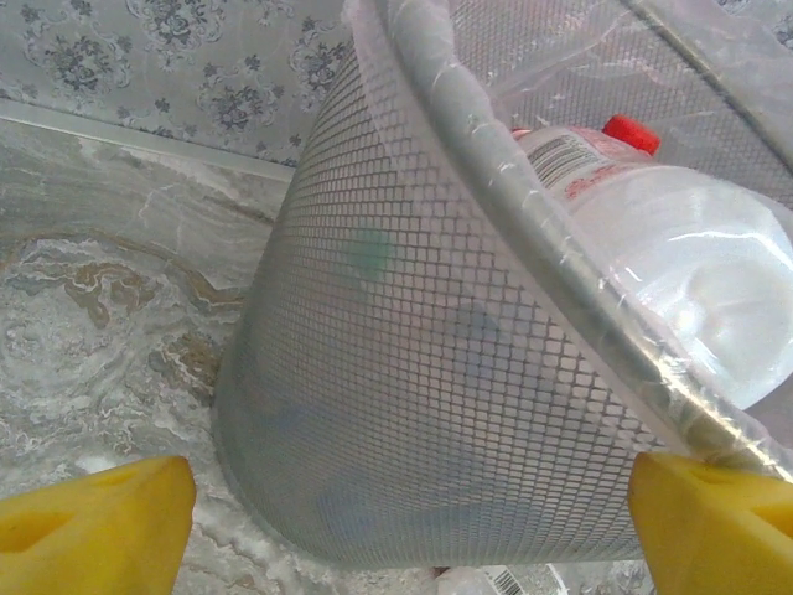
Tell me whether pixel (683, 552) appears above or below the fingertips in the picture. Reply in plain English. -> In the picture, pixel (683, 552) is below the fingertips.
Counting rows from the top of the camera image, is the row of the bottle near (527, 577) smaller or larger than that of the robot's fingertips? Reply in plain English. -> The row number is larger for the bottle near (527, 577).
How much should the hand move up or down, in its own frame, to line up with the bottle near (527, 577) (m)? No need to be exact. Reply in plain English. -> Target offset 0.21 metres down.
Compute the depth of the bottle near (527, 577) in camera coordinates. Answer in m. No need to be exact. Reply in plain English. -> It's roughly 0.29 metres from the lens.
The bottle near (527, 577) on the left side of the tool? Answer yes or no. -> No.
